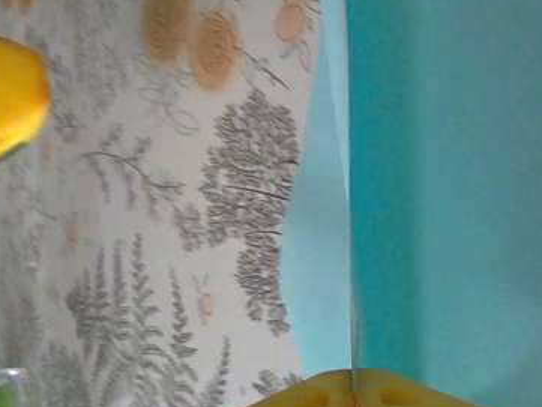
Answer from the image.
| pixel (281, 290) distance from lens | 0.18 m |
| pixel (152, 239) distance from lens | 0.25 m |
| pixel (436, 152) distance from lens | 0.13 m |
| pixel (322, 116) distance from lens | 0.17 m |
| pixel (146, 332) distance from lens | 0.25 m |
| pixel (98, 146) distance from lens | 0.29 m |
